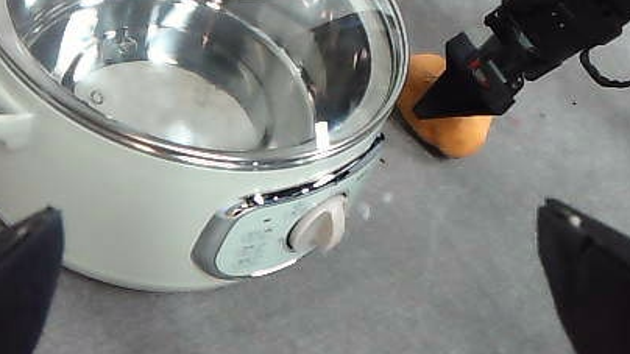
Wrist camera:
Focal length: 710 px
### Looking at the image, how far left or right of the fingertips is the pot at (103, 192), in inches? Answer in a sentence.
I need to move sideways to line up with the pot at (103, 192), and the move is 3.6 inches left.

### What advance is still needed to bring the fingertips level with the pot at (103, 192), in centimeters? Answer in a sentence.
Looking down the gripper's axis, the fingertips are behind the pot at (103, 192) by 17.4 centimeters.

